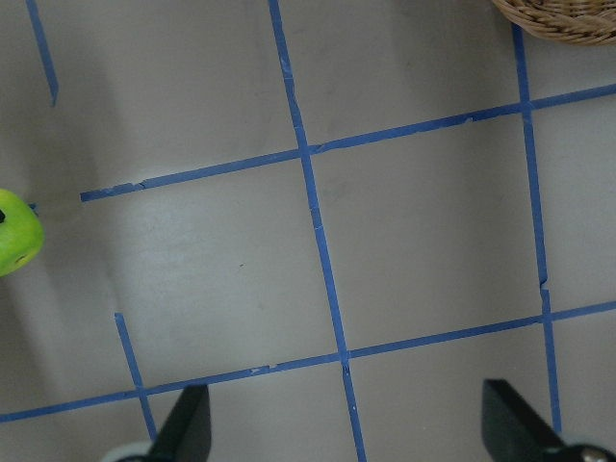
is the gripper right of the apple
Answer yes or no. yes
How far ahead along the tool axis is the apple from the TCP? 259 mm
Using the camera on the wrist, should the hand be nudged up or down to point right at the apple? up
